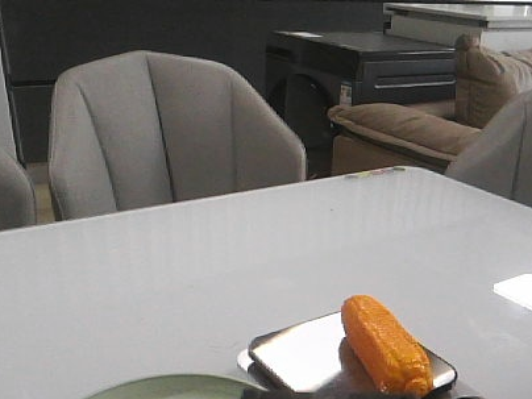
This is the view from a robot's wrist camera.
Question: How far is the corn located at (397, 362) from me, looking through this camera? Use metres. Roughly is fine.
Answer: about 0.48 m

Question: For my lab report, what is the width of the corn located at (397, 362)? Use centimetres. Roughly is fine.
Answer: about 5 cm

